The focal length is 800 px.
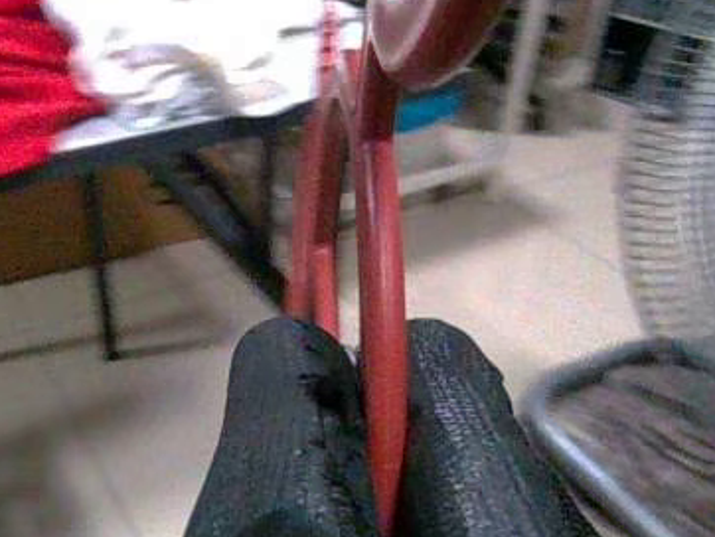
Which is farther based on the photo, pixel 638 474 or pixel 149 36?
pixel 638 474

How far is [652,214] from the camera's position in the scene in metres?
0.590

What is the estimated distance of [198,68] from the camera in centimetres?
42.0

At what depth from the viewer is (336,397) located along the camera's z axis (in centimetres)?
7.2

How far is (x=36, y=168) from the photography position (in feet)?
1.298

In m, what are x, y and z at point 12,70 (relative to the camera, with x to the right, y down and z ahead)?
(-0.193, -0.111, 0.434)

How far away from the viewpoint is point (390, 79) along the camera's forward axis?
76 mm

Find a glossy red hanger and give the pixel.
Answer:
[374,149]

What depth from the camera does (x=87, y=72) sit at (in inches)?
16.25

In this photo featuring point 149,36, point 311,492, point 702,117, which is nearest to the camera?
point 311,492

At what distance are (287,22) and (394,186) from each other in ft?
1.684

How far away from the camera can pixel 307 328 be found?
0.271 feet

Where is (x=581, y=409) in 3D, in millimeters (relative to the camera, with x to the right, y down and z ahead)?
(192, 123, 707)

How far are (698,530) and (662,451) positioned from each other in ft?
0.252

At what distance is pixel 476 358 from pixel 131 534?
1083mm

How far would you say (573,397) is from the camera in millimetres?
717

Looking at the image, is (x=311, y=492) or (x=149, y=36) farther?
(x=149, y=36)
